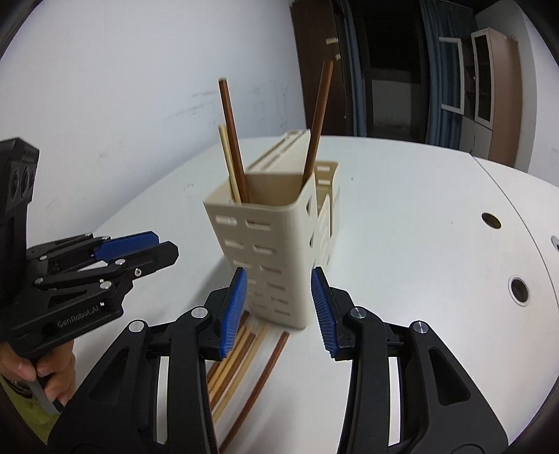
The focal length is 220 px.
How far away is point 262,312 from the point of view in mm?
217

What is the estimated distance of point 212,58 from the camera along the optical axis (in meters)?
0.810

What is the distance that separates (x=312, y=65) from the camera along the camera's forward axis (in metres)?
1.618

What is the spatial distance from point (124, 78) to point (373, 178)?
0.863 metres

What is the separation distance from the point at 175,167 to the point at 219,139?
307 millimetres

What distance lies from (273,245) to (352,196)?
301 mm

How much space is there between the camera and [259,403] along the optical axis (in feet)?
0.477

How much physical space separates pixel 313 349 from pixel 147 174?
793mm

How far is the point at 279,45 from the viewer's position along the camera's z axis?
4.253 ft

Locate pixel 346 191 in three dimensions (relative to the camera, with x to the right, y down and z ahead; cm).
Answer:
(13.6, -5.8, 41.7)

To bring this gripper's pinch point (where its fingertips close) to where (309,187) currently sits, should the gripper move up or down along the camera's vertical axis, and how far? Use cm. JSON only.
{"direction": "up", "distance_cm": 5.9}

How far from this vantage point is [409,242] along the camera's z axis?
0.915 ft

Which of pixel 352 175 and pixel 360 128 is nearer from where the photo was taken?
pixel 352 175

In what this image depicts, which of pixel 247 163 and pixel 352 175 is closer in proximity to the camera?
pixel 352 175

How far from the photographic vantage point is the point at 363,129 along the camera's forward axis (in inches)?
99.60

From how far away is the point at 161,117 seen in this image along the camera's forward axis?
0.683 m

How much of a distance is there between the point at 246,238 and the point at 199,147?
0.894 meters

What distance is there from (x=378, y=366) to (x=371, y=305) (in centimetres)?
19.0

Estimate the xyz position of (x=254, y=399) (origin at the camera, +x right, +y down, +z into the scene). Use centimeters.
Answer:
(-2.3, 16.9, 14.9)

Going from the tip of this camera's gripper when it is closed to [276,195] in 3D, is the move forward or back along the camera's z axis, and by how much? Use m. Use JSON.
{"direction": "forward", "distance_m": 0.046}

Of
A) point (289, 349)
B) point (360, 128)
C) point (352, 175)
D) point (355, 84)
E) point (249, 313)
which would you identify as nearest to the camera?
point (289, 349)

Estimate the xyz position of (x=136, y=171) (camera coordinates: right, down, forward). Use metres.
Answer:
(-0.519, -0.179, 0.644)

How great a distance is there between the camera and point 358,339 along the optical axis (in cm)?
6.4

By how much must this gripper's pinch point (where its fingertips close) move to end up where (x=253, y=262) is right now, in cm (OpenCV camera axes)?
(-2.1, -0.4, 3.7)

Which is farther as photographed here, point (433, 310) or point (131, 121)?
point (131, 121)

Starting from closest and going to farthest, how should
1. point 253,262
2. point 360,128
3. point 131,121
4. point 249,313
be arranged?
point 253,262 < point 249,313 < point 131,121 < point 360,128

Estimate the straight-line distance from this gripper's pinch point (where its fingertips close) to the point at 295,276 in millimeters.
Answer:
34
